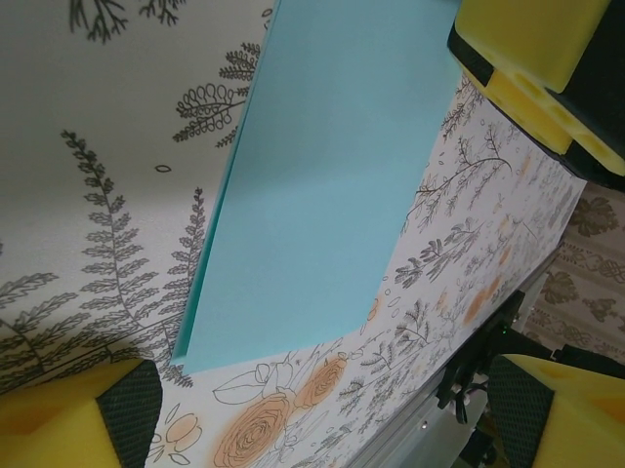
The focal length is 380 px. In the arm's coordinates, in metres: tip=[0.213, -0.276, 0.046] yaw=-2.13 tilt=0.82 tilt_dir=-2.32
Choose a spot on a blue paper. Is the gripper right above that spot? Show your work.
Blue paper: pixel (356, 75)
Spot straight below the gripper: (239, 307)
Gap right in the picture ≈ 0.047 m
Gap up in the picture ≈ 0.058 m
Picture right, in the arm's axes = (cos(yaw), sin(yaw)) = (cos(-2.13), sin(-2.13)) = (-0.531, -0.848)
Picture up, in the arm's axes = (-sin(yaw), cos(yaw)) = (0.848, -0.531)
Move = gap right × picture right + gap up × picture up = 0.047 × (-0.531, -0.848) + 0.058 × (0.848, -0.531) = (0.024, -0.071) m
Target = tip + move = (0.213, -0.276) + (0.024, -0.071) = (0.237, -0.347) m
Length of the move = √(0.024² + (-0.071)²) = 0.075 m
Lined up (within 0.02 m)? 0.075 ≥ 0.02, so no
